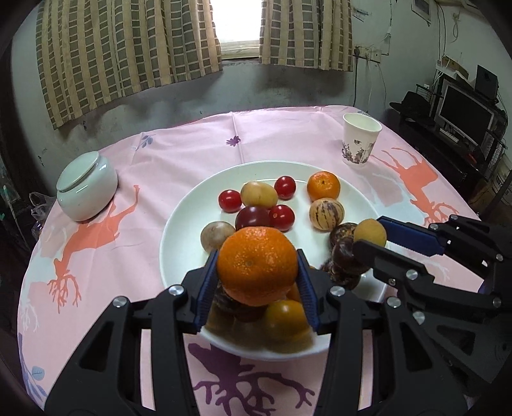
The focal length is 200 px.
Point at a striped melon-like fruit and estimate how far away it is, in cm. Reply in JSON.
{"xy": [326, 213], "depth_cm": 20.7}
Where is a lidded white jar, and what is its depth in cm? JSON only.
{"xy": [86, 186], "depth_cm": 23.5}
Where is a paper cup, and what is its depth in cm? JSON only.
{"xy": [360, 139], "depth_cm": 27.9}
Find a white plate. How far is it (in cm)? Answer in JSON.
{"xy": [179, 224], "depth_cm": 22.3}
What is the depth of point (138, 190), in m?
0.30
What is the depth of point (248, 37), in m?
0.67
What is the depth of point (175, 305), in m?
0.07
